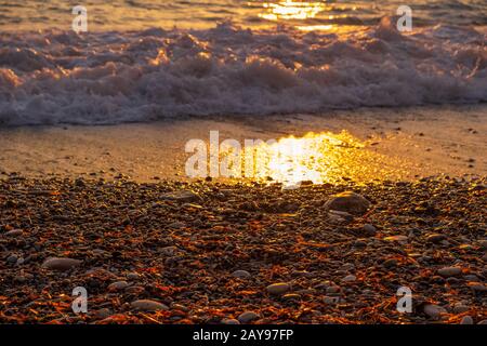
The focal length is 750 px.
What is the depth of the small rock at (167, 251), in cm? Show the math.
Edge pixels: (158, 251), (177, 250)
Real size ≈ 10.5 cm
Size in pixels = √((177 - 158)² + (251 - 250)²) = 19 px
Distance = focal length × real size / size in pixels = 750 × 10.5 / 19 = 414.5 cm
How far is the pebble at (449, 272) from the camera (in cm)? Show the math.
Edge pixels: (437, 272), (462, 270)
Real size ≈ 13.6 cm
Size in pixels = √((462 - 437)² + (272 - 270)²) = 25 px
Distance = focal length × real size / size in pixels = 750 × 13.6 / 25 = 408.0 cm
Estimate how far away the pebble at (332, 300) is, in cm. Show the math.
Edge pixels: (322, 299), (339, 301)
Real size ≈ 8.5 cm
Size in pixels = √((339 - 322)² + (301 - 299)²) = 17 px
Distance = focal length × real size / size in pixels = 750 × 8.5 / 17 = 375.0 cm
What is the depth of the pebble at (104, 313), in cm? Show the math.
Edge pixels: (95, 312), (111, 312)
Real size ≈ 7.4 cm
Size in pixels = 111 - 95 = 16 px
Distance = focal length × real size / size in pixels = 750 × 7.4 / 16 = 346.9 cm
